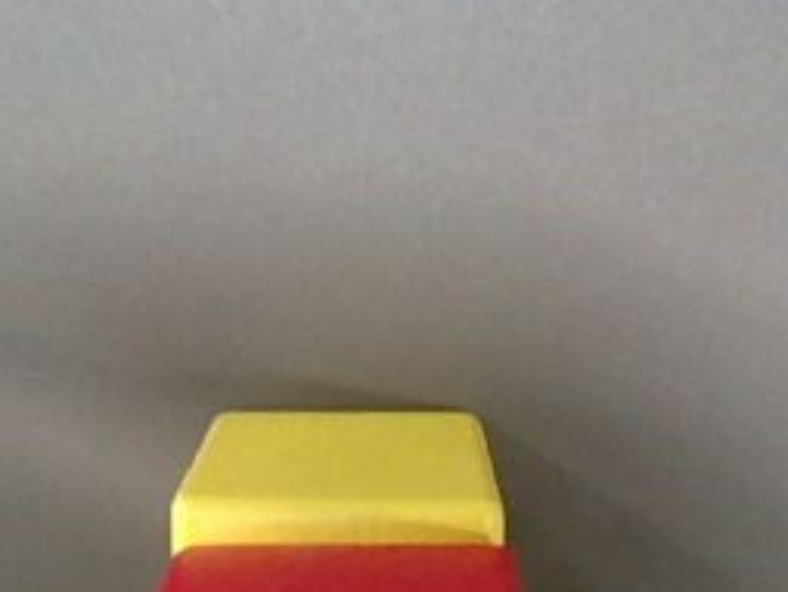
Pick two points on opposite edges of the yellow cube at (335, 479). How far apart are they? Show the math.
Actual span ≈ 4.9 cm
Edge pixels: (182, 484), (495, 475)
Span in the image = √((495 - 182)² + (484 - 475)²) = 313 px
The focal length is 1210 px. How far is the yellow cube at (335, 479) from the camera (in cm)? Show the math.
Distance = focal length × actual span / span in the image = 1210 × 4.9 / 313 = 18.9 cm
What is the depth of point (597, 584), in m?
0.229
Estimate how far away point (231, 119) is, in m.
0.210
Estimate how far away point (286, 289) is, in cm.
21.6
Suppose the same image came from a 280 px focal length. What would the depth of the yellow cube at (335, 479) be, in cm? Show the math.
Distance = focal length × actual span / span in the image = 280 × 4.9 / 313 = 4.4 cm
